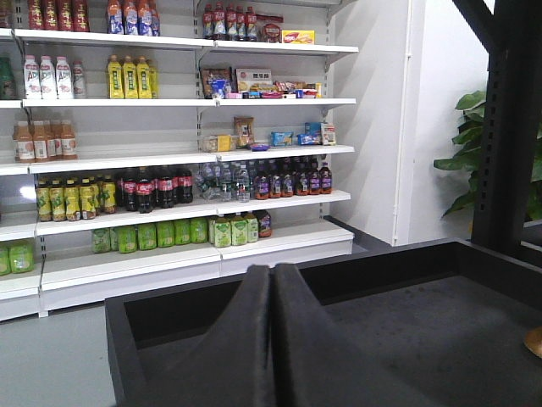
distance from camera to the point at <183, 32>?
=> ~2.339 meters.
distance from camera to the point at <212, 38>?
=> ~2.252 meters.
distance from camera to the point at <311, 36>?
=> ~2.367 meters.
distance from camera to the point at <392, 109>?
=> ~2.429 meters.
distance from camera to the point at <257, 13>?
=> ~2.448 meters.
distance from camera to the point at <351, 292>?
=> ~0.777 meters.
